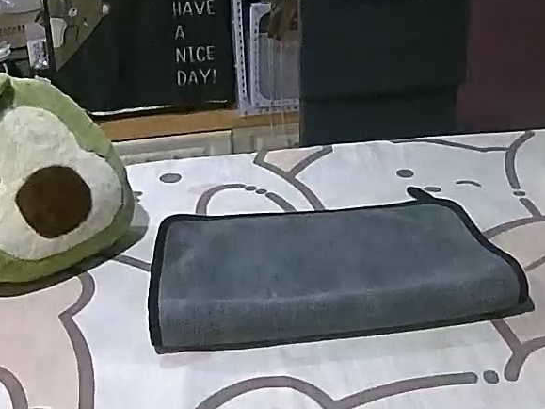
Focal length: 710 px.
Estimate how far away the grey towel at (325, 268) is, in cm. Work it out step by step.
True span ≈ 29.6 cm
Edge pixels: (149, 288), (497, 249)
Span in the image = √((497 − 149)² + (288 − 249)²) = 350 px
Distance = focal length × true span ÷ span in the image = 710 × 29.6 ÷ 350 = 60.0 cm
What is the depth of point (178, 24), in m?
2.18
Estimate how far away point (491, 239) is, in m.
0.65
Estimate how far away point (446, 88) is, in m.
1.51
